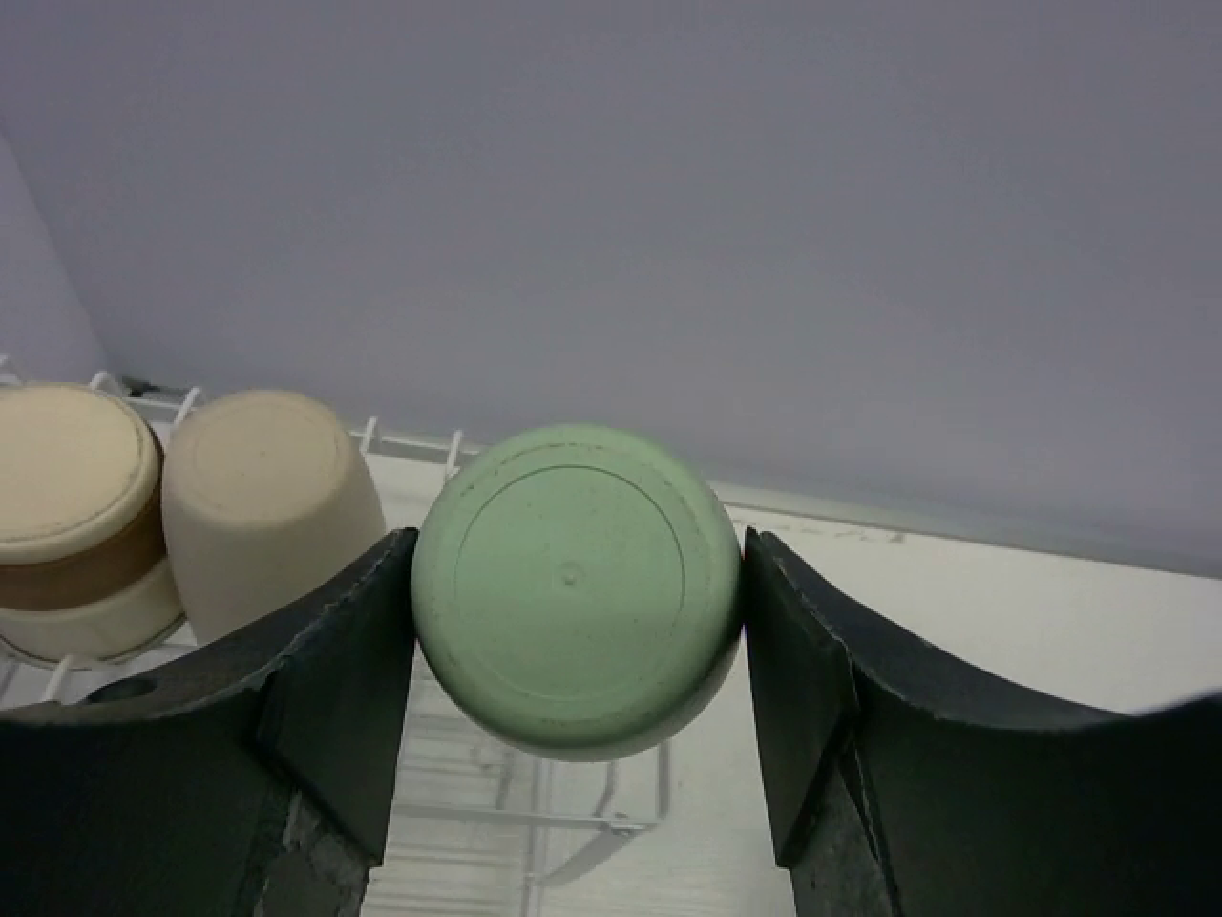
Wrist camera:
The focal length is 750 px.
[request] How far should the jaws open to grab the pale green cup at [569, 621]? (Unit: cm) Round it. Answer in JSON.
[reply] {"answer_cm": 5}
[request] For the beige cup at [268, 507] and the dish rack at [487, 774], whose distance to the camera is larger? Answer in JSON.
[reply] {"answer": "dish rack"}
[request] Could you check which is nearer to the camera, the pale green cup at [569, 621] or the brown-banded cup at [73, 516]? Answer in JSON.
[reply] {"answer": "pale green cup"}
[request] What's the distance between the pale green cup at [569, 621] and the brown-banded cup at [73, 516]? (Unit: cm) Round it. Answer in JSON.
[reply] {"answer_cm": 19}
